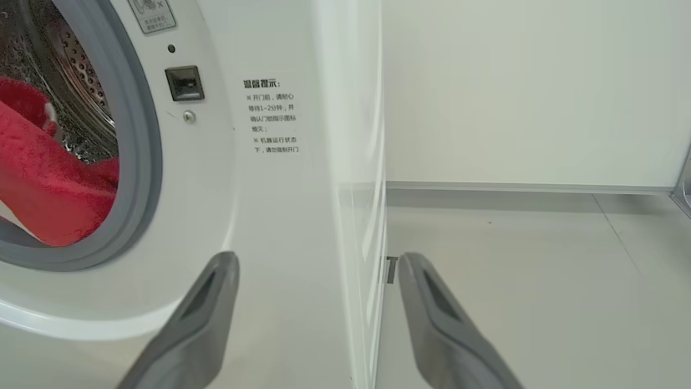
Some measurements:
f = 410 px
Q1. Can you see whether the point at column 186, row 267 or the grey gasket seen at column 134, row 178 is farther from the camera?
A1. the point at column 186, row 267

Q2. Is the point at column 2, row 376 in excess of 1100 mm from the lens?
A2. no

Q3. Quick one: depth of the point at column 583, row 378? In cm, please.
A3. about 55.7 cm

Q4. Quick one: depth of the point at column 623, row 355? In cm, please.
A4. about 58.7 cm

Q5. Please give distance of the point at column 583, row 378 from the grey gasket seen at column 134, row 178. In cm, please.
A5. about 59.7 cm

